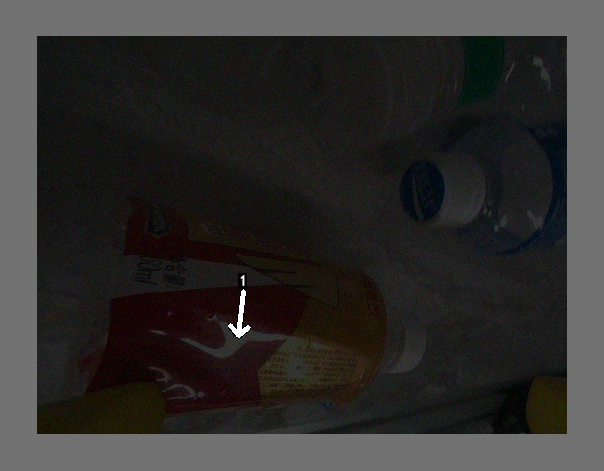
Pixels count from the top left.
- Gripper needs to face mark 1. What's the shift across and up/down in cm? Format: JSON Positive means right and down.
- {"right_cm": -2.7, "down_cm": -1.2}
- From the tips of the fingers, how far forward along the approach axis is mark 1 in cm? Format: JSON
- {"answer_cm": 1.0}
